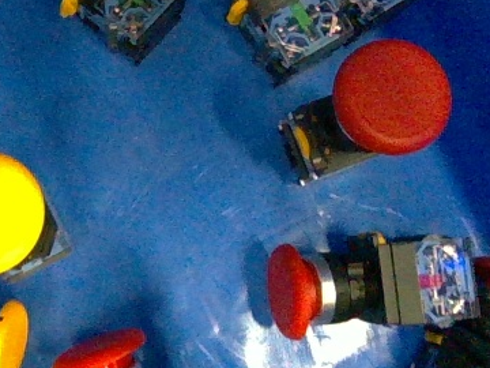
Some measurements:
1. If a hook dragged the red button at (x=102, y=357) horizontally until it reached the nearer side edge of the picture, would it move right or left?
left
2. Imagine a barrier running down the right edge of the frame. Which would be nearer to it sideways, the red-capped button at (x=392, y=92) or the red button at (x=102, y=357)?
the red-capped button
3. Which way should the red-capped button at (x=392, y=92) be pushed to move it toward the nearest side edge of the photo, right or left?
right
